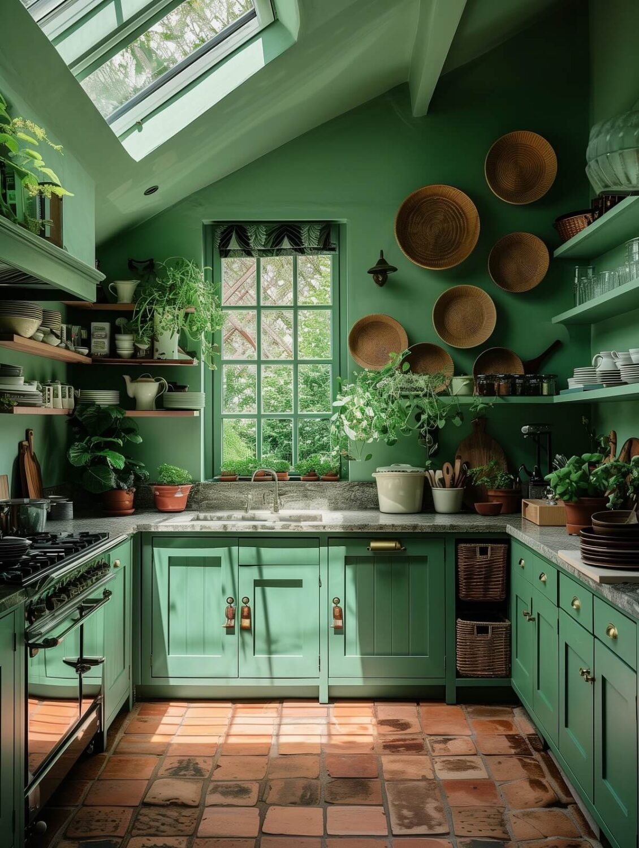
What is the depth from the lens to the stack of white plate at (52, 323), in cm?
360.4
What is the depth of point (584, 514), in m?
3.170
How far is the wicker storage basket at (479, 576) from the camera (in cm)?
364.6
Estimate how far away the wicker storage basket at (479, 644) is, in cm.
363.1
